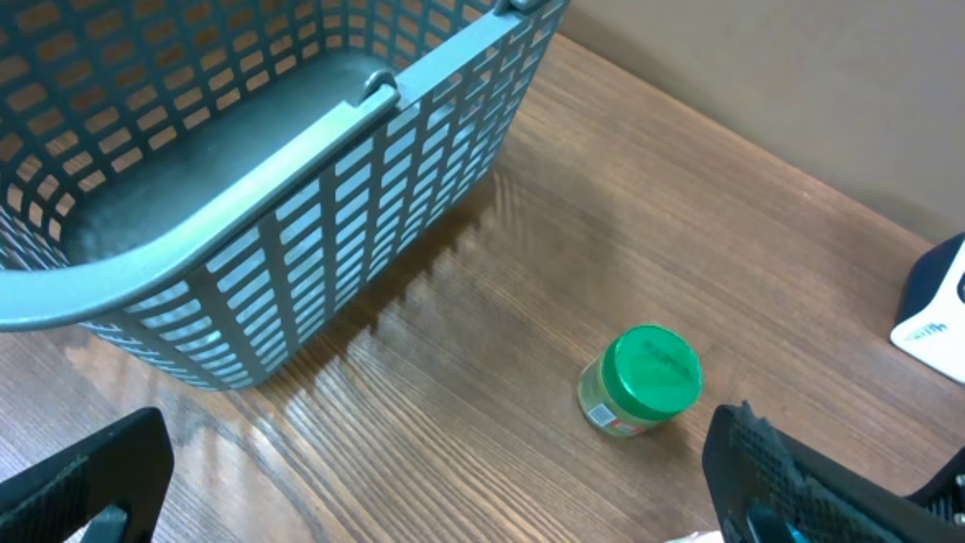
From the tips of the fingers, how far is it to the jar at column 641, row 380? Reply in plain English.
Straight-line range from the fingertips to the jar at column 641, row 380: 0.319 meters.
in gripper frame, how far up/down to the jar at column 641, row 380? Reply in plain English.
In the gripper's frame, the vertical correction needed to align with the jar at column 641, row 380 is 0.177 meters down.
